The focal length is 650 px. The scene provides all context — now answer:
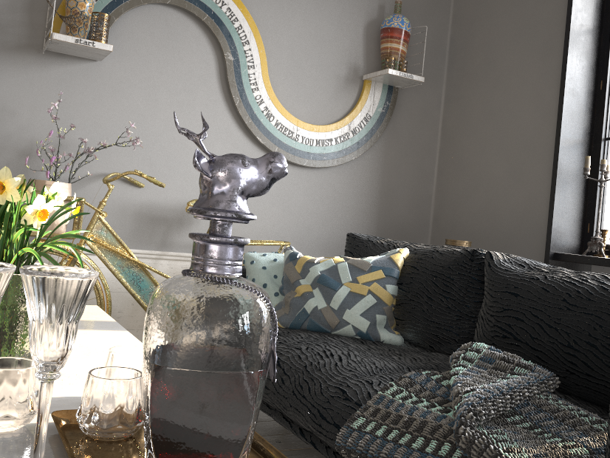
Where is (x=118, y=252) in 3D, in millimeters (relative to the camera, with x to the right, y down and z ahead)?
(-854, 105, 3006)

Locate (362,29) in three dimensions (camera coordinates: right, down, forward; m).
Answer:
(0.34, -1.18, 3.81)

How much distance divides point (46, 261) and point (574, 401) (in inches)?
92.3

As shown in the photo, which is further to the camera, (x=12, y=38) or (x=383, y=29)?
(x=383, y=29)

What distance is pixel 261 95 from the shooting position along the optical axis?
11.4 feet

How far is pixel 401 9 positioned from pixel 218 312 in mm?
3450

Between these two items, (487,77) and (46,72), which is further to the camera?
(487,77)

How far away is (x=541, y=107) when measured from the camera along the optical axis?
3402mm

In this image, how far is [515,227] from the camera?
350 cm

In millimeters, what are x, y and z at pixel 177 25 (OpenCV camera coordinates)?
(-647, -1034, 3287)

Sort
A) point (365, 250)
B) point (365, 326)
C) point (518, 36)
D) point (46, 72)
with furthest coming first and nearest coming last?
point (518, 36) → point (46, 72) → point (365, 250) → point (365, 326)

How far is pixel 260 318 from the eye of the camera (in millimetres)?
716

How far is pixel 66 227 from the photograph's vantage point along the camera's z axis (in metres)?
2.90

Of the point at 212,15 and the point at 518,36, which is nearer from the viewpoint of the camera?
the point at 212,15

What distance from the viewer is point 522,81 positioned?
11.6ft

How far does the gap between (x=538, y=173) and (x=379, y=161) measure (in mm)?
939

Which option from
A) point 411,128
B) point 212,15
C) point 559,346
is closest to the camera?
point 559,346

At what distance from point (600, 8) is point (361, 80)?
1.32 m

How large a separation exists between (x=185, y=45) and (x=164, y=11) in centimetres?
19

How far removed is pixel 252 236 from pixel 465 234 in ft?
4.13

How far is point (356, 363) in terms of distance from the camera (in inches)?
78.5

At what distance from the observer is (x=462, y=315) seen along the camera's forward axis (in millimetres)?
2279

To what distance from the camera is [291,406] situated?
6.34 ft
